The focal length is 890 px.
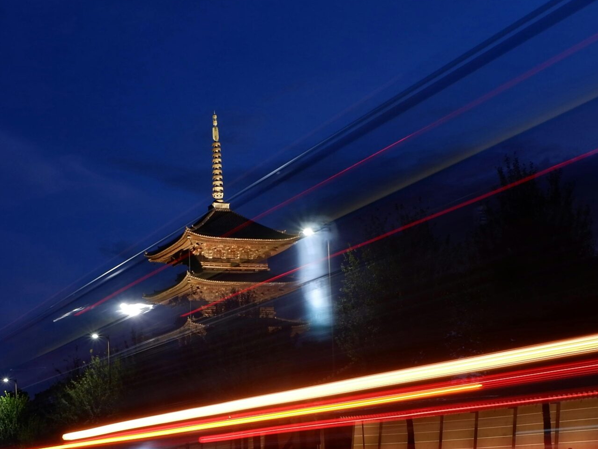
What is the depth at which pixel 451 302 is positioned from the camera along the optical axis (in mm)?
35168

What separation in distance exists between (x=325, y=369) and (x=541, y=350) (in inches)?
954

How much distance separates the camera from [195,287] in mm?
67480

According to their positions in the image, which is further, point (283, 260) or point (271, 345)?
point (283, 260)

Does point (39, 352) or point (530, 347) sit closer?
point (530, 347)

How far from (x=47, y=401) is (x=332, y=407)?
5772 cm

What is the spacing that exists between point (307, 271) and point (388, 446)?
50.4 meters

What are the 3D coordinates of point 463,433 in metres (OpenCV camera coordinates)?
(3.88, 4.94, 21.53)

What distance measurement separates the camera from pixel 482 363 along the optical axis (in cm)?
1815

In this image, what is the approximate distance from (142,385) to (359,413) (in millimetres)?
29117

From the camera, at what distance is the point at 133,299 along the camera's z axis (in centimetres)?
7537

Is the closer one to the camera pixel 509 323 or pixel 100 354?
pixel 509 323

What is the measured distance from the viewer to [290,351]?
49.6 meters

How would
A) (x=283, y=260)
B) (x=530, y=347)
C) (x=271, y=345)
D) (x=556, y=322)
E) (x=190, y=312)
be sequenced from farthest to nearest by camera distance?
(x=283, y=260)
(x=190, y=312)
(x=271, y=345)
(x=556, y=322)
(x=530, y=347)

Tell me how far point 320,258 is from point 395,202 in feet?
82.5

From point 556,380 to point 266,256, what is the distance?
57.2 metres

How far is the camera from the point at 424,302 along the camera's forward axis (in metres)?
35.5

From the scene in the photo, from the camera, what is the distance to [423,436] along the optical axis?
22.2 meters

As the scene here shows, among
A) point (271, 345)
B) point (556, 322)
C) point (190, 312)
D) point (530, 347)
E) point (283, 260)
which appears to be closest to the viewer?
point (530, 347)

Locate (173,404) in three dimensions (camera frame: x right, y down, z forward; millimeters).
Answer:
(-4112, 5863, 28858)

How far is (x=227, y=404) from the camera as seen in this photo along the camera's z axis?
963 inches

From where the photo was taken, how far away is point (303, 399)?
21973mm

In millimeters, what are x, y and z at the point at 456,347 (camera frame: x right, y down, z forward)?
(5838, 4592, 33922)
